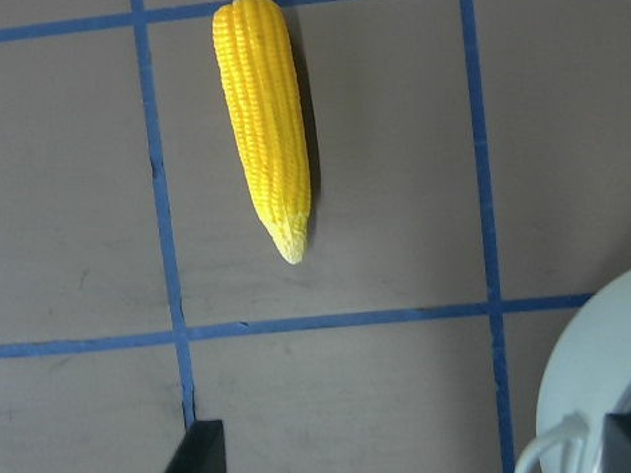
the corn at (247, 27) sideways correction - Left 8.7 cm.
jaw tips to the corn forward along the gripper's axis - 26.7 cm.
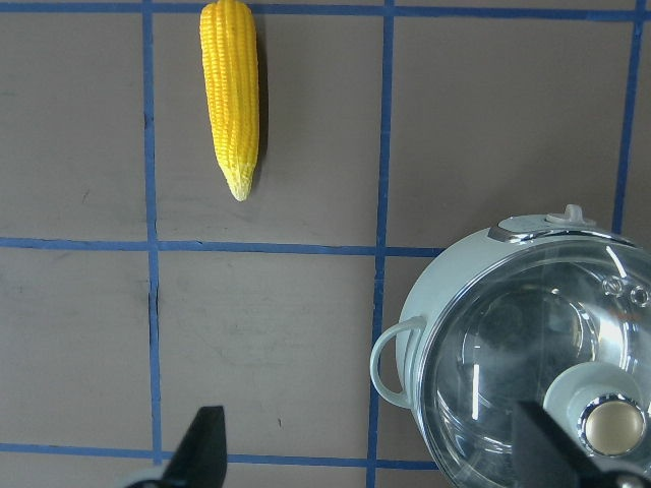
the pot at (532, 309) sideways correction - Right 17.7 cm.
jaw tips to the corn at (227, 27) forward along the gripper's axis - 28.9 cm.
